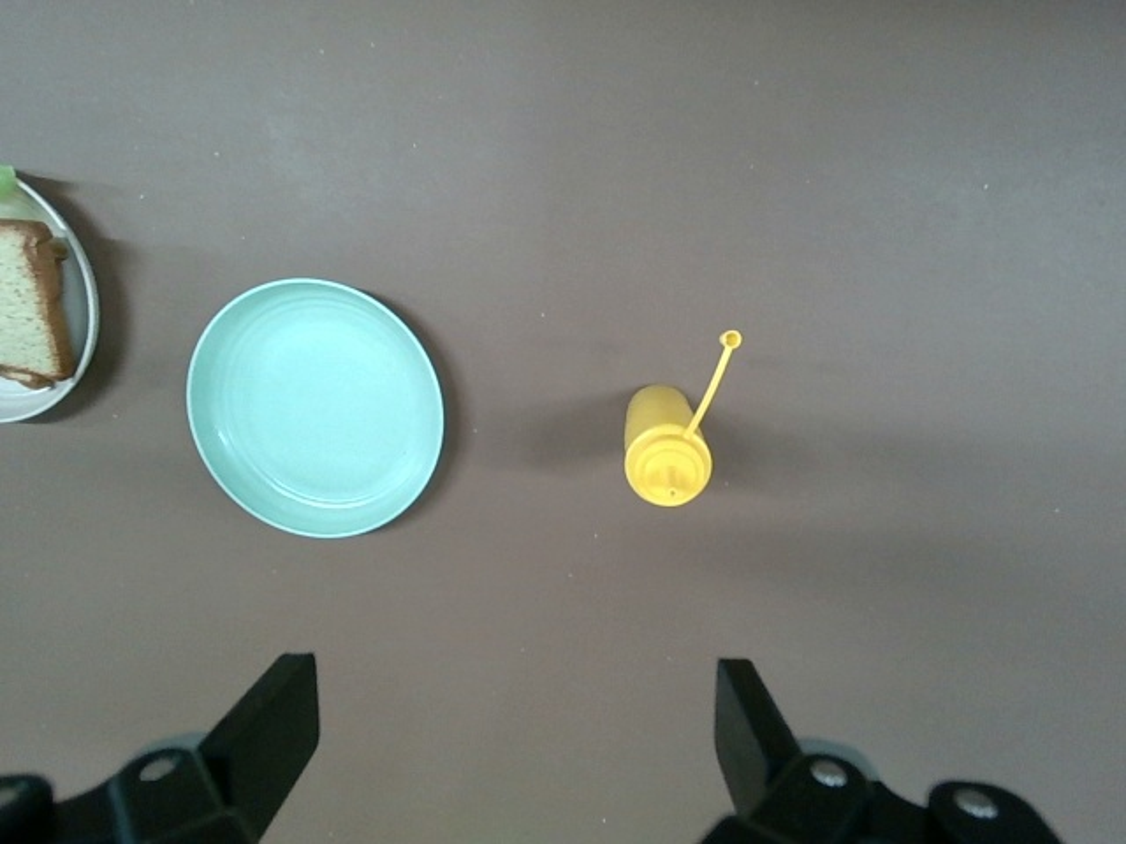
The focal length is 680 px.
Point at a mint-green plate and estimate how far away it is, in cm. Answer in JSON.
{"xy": [314, 396], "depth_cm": 52.6}
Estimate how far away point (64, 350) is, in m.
0.52
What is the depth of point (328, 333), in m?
0.51
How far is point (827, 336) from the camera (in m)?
0.49
